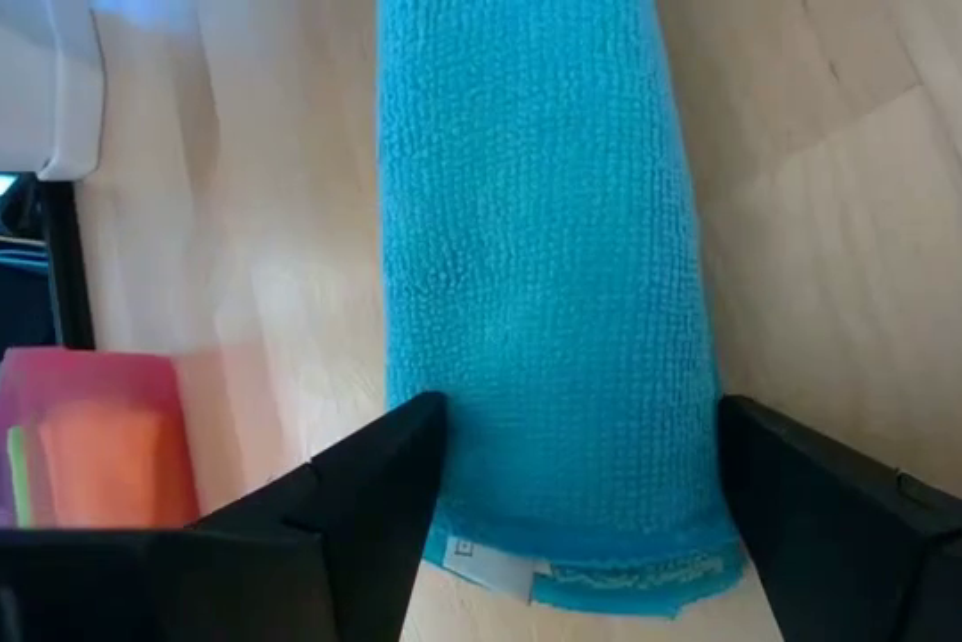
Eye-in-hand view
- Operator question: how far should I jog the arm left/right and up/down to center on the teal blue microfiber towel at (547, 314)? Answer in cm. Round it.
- I'd say 1 cm to the left and 2 cm up.
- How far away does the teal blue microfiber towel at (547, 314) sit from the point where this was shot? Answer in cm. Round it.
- Estimated at 11 cm.
